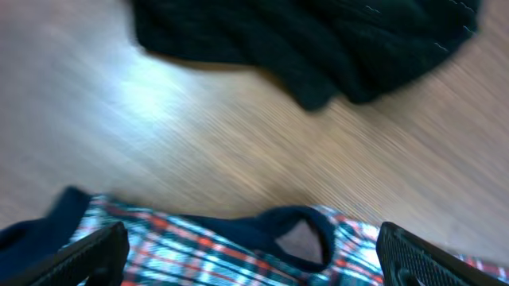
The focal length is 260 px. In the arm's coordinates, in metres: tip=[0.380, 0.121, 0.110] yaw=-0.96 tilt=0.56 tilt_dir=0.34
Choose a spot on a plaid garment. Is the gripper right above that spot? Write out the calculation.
Plaid garment: at (180, 254)
Where the gripper would land: (228, 194)
Error right in the picture ~ -0.036 m
Error up in the picture ~ -0.043 m
Picture right, in the arm's axes = (cos(yaw), sin(yaw)) = (cos(-0.96), sin(-0.96)) = (0.574, -0.819)
Picture up, in the arm's axes = (-sin(yaw), cos(yaw)) = (0.819, 0.574)
Move = error right * picture right + error up * picture up = -0.036 * (0.574, -0.819) + (-0.043) * (0.819, 0.574) = (-0.056, 0.005) m
Goal = tip + move = (0.380, 0.121) + (-0.056, 0.005) = (0.324, 0.126) m
Distance to move = sqrt((-0.056)**2 + 0.005**2) = 0.056 m
Lined up (within 0.02 m)? 0.056 >= 0.02, so no
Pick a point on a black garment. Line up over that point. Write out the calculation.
Black garment: at (352, 47)
Where the gripper would land: (228, 194)
Error right in the picture ~ 0.082 m
Error up in the picture ~ 0.110 m
Picture right, in the arm's axes = (cos(yaw), sin(yaw)) = (cos(-0.96), sin(-0.96)) = (0.574, -0.819)
Picture up, in the arm's axes = (-sin(yaw), cos(yaw)) = (0.819, 0.574)
Move = error right * picture right + error up * picture up = 0.082 * (0.574, -0.819) + 0.110 * (0.819, 0.574) = (0.137, -0.004) m
Goal = tip + move = (0.380, 0.121) + (0.137, -0.004) = (0.517, 0.117) m
Distance to move = sqrt(0.137**2 + (-0.004)**2) = 0.137 m
Lined up before moving (within 0.02 m)? 0.137 >= 0.02, so no
